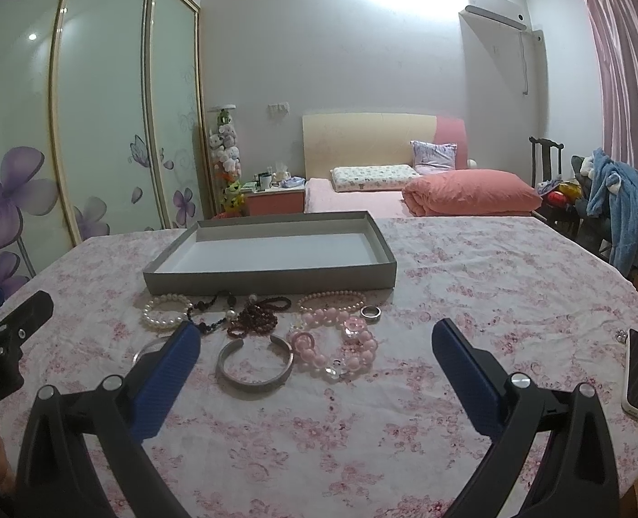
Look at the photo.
Q1. The grey tray located at (269, 279) — depth in inches?
A1. 12.5 inches

Q2. The point at (234, 77) vs the point at (466, 428): is the first one nearer the camera? Answer yes or no.
A2. no

Q3. Which is further into the scene, the point at (212, 87) or the point at (255, 392)?
A3. the point at (212, 87)

Q4. What depth does the camera see the point at (433, 39) at in inches?
A4. 70.6 inches

Q5. What's the distance from my viewpoint to the point at (422, 257) in inches?
A5. 15.6 inches

Q6. Estimate how far from the lens the point at (436, 198) is. In inches, please.
A6. 47.0 inches

Q7. Give an estimate of the distance between the point at (212, 87) and the grey tray located at (269, 279). In inches, please.
A7. 94.7 inches

